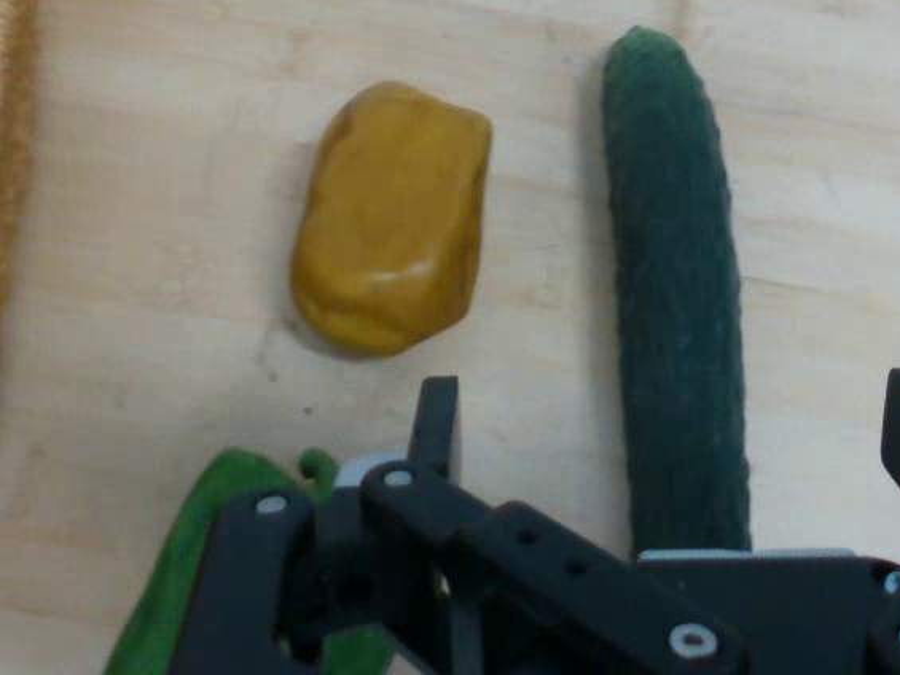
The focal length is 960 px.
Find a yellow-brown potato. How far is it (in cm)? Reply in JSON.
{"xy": [391, 222], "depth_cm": 28.4}
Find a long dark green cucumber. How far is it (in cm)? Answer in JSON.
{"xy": [677, 277], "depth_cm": 29.7}
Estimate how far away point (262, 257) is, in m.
0.330
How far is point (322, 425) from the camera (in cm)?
30.7
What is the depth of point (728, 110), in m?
0.370
